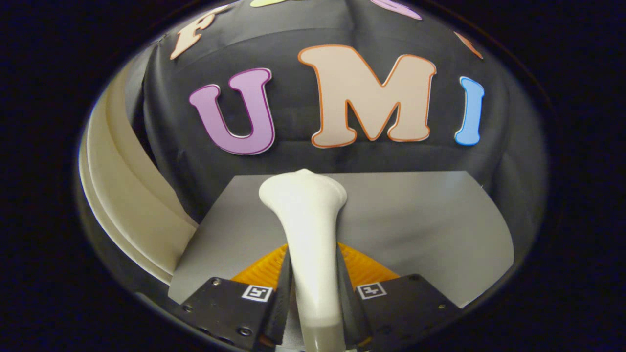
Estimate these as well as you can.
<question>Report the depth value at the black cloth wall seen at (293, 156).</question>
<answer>Looks like 46.9 centimeters.</answer>
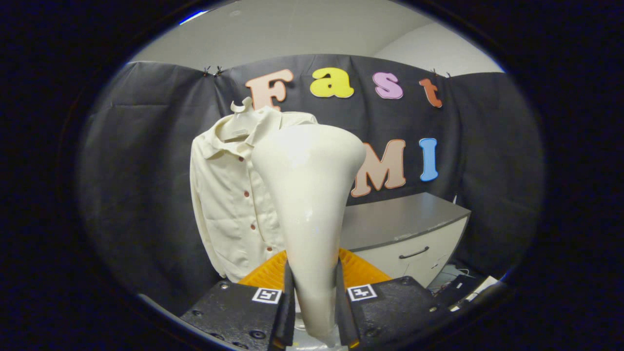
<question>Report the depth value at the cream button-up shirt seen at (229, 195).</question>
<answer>Looks like 36.8 centimeters.</answer>
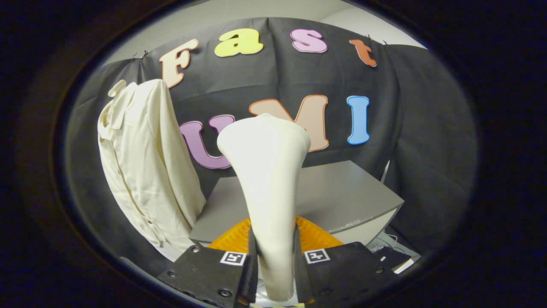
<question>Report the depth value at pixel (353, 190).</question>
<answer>Looks like 36.4 centimeters.</answer>
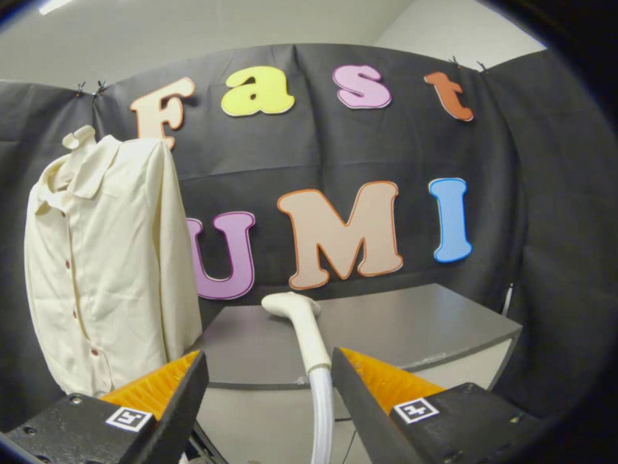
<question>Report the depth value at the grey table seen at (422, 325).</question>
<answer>Looks like 38.1 centimeters.</answer>
